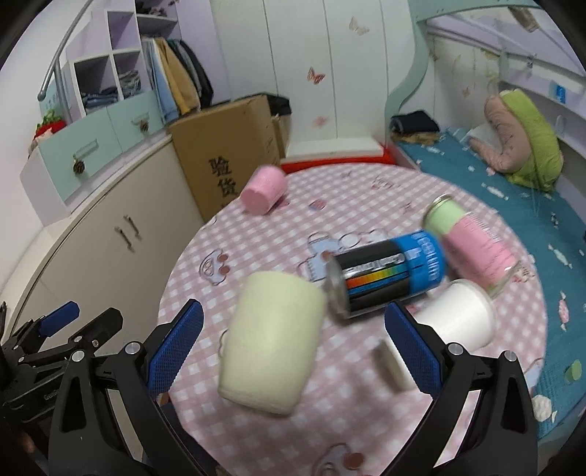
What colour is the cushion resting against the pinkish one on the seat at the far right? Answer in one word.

Green

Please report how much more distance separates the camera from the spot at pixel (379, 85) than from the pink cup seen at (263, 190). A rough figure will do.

The spot at pixel (379, 85) is farther from the camera than the pink cup seen at (263, 190) by 91 cm.

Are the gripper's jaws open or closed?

Open

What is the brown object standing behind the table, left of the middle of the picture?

It is a cardboard box.

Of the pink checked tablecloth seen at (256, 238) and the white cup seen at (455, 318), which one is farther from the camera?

In terms of distance to the camera, between the white cup seen at (455, 318) and the pink checked tablecloth seen at (256, 238) the larger belongs to the pink checked tablecloth.

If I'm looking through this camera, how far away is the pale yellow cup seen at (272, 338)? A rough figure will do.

The distance between the lens and the pale yellow cup seen at (272, 338) is 14 cm.

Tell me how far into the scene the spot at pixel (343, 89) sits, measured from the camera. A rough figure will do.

The range from the camera to the spot at pixel (343, 89) is 132 cm.

